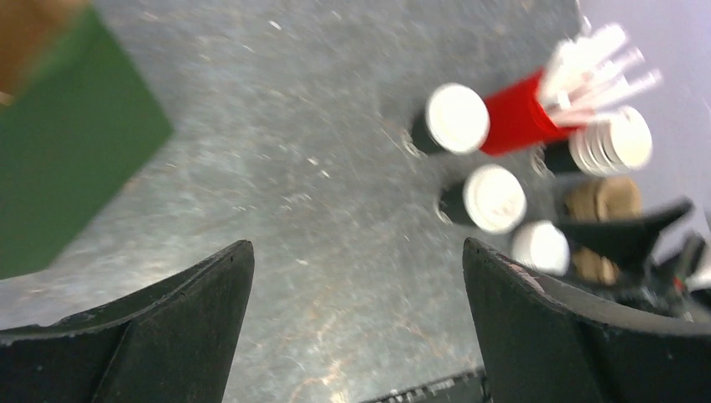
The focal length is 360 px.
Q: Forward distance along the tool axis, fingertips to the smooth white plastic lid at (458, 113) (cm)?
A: 31.1 cm in the pointing direction.
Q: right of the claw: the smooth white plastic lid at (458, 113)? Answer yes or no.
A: Yes.
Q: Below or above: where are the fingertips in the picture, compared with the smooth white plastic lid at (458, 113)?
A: The fingertips appear below the smooth white plastic lid at (458, 113) in the picture.
